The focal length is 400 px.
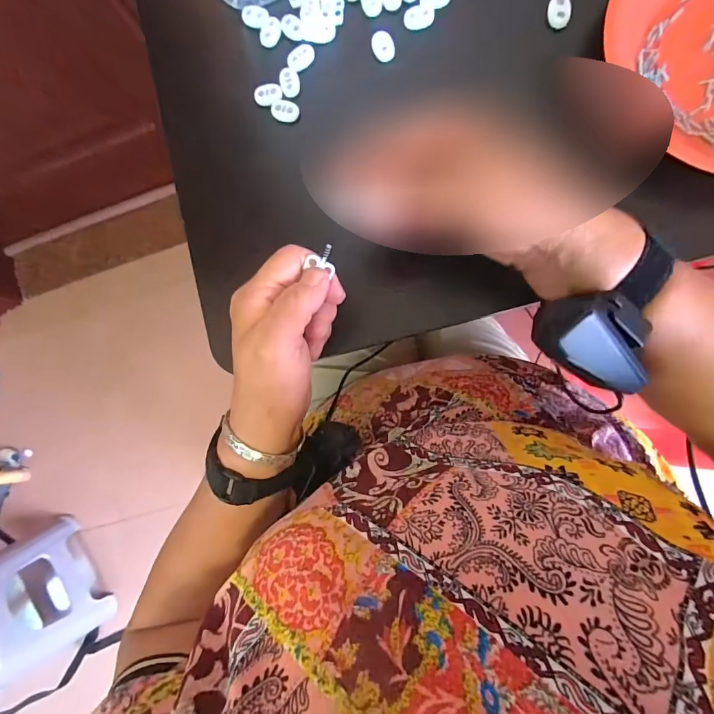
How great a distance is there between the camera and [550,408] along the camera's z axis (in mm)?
335

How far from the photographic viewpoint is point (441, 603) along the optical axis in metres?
0.170

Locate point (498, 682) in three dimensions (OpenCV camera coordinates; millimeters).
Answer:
(51, 117, 144)

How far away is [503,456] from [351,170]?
0.191 meters

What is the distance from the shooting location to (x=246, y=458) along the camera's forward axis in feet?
0.807

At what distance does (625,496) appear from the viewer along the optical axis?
0.188m

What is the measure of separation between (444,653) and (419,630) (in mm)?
13

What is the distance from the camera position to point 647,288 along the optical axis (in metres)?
0.212

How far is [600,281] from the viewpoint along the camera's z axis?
0.215 m

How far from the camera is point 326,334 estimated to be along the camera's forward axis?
270 mm

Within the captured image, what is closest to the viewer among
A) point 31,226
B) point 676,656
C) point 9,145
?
point 676,656

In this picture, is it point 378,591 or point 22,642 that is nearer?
point 378,591

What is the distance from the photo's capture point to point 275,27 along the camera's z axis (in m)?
0.325

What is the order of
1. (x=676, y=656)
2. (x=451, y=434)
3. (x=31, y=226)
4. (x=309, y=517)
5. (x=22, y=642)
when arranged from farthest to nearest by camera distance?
1. (x=31, y=226)
2. (x=22, y=642)
3. (x=451, y=434)
4. (x=309, y=517)
5. (x=676, y=656)

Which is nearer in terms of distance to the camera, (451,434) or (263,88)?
(451,434)

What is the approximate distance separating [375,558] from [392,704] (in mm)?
54

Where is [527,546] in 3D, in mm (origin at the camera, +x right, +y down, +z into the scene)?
(77, 85, 180)

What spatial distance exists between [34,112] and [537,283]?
1391 millimetres

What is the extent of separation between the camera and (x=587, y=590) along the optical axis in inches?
6.30

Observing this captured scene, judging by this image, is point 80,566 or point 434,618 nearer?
point 434,618

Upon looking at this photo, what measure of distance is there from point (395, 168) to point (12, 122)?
1336 millimetres

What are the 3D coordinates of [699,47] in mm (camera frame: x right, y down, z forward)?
(241, -218, 282)

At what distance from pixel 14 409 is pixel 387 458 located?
4.904 feet
